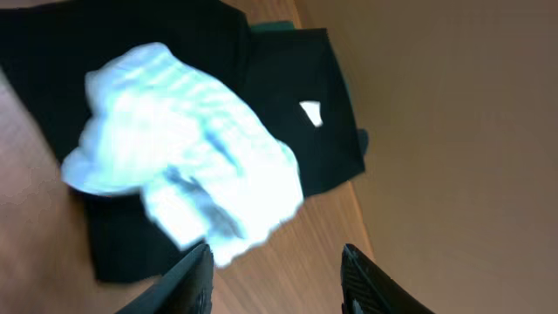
[request] Which way is the cloth located at (179, 145) from the fingertips, left or right, and how far? Report lengths in centimetres. No need to be exact.
[reply] left by 6cm
[request] Which direction, up or down in its own view, must the hand go to point right at the black garment located at (64, 37)?
[reply] up
[request] Determine whether the black garment located at (64, 37) is positioned to the right of the gripper in the frame. (Y/N)
[reply] N
[request] If the hand keeps moving straight where it points, how far until the fingertips are level with the black garment located at (64, 37)? Report lengths in centimetres. No need to be exact.
[reply] ~14cm
[request] Measured only along the gripper's pointing direction, how far away from the fingertips is the cloth located at (179, 145)? Report lengths in centimetres. No need to be exact.
[reply] ~8cm
